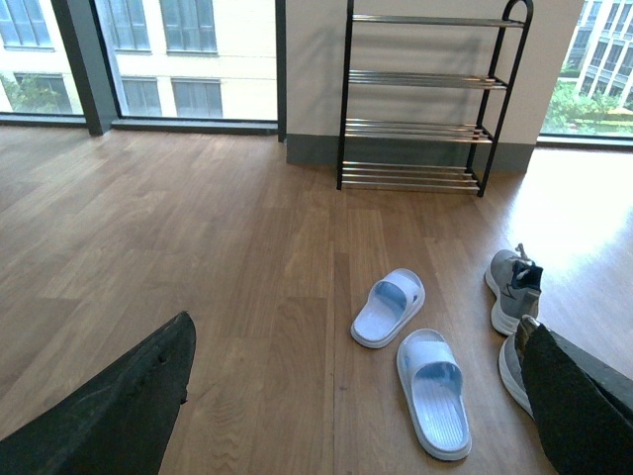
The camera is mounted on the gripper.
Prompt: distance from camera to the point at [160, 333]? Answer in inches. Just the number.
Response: 3.5

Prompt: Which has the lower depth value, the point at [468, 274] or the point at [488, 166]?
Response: point at [468, 274]

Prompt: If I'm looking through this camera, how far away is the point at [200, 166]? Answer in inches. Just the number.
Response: 60.5

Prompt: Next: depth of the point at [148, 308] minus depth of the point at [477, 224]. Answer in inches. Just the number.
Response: -12.0

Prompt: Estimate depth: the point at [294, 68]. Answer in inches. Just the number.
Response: 55.4

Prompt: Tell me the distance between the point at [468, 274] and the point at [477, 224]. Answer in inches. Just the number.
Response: 10.5

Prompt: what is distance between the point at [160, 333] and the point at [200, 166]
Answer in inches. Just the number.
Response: 60.6

